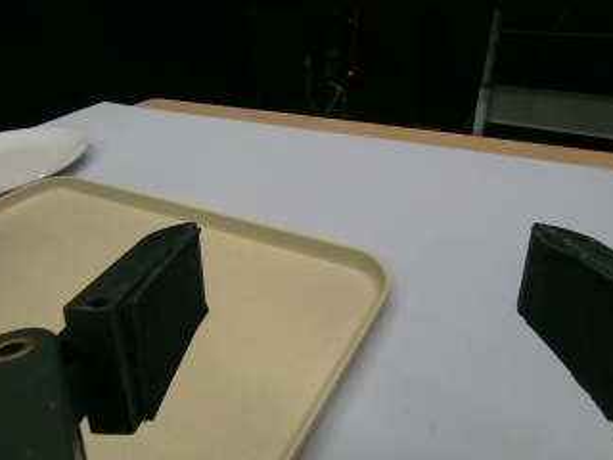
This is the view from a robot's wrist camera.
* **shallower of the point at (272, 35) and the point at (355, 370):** the point at (355, 370)
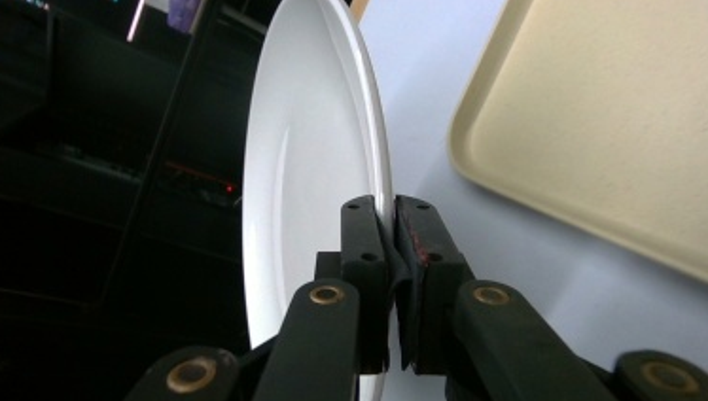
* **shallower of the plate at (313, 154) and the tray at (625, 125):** the tray
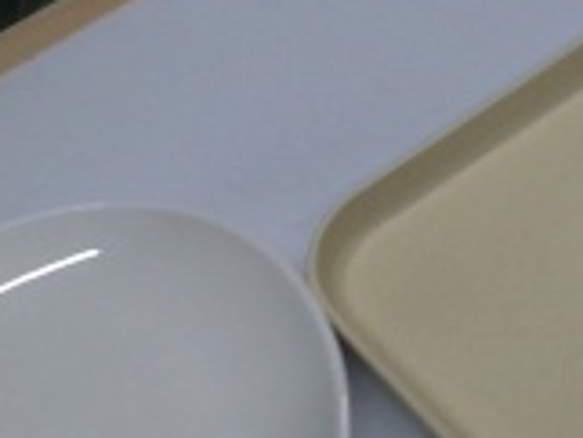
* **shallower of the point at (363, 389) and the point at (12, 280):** the point at (363, 389)
